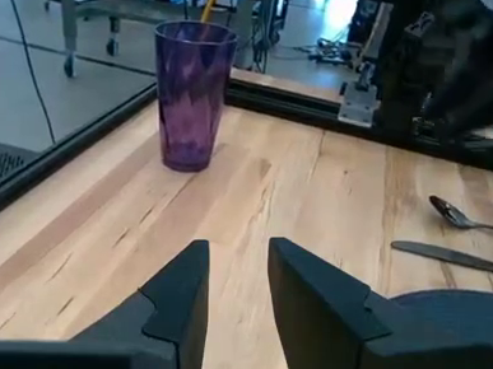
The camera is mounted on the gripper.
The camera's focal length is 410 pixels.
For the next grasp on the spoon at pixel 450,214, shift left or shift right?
It's right for the spoon at pixel 450,214.
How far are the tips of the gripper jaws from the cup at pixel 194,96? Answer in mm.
Distance is 352 millimeters.
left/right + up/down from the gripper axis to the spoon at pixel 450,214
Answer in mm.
It's 265 millimeters right and 128 millimeters down.
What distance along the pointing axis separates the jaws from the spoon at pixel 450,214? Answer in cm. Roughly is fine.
Something like 33 centimeters.
